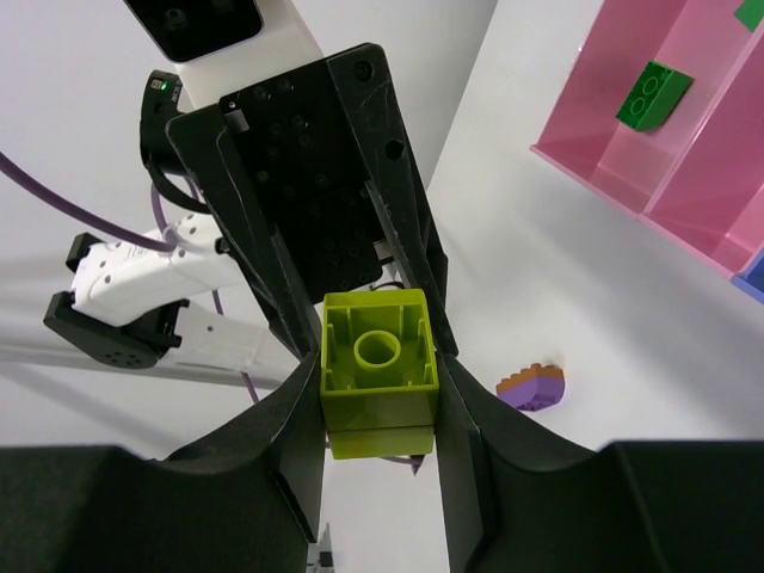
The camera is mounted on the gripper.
(1) Do you know how far the fingertips are from the yellow-green lego at (386, 339)?
(A) 0.6 inches (B) 1.3 inches (C) 6.0 inches (D) 2.8 inches
Solution: A
